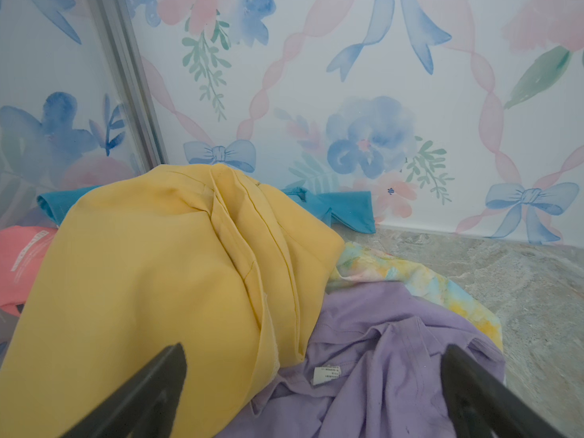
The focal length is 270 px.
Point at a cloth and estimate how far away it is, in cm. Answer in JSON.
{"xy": [187, 255], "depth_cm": 23.2}
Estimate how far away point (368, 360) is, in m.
0.266
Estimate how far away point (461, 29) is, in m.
0.365
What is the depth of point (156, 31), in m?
0.412
